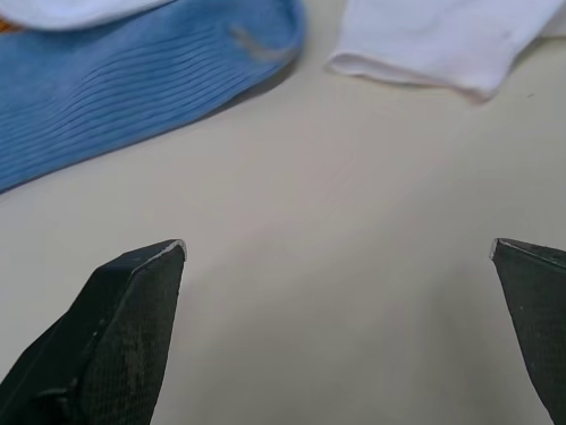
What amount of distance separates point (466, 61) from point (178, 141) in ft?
0.36

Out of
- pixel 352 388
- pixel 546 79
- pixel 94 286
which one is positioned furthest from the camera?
pixel 546 79

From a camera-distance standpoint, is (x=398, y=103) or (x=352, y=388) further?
(x=398, y=103)

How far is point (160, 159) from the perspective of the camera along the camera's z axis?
6.25 inches

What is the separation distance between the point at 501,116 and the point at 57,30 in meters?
0.17

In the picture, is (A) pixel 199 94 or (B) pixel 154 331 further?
(A) pixel 199 94

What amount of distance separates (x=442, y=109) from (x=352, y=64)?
0.132 feet

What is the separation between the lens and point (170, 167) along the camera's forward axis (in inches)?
6.15

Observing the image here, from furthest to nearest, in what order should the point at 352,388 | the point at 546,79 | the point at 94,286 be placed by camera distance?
the point at 546,79 > the point at 352,388 > the point at 94,286

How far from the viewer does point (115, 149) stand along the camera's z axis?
163mm

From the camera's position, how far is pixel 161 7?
183 millimetres

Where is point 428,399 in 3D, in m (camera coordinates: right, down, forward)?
(0.033, 0.043, 0.102)

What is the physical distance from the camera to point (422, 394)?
10.3cm

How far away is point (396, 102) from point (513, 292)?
9.0cm

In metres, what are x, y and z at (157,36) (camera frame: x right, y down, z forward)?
(-0.049, -0.068, 0.176)

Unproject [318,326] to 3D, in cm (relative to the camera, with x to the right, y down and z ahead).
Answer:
(0.9, 3.0, 11.8)

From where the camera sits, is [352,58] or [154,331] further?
[352,58]

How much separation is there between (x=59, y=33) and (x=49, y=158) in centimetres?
6.2

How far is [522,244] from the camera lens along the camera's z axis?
0.09 m

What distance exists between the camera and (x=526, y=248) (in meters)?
0.09

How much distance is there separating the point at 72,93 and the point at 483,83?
15.1cm

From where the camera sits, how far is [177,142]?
162mm

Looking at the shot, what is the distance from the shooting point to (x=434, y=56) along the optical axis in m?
0.17
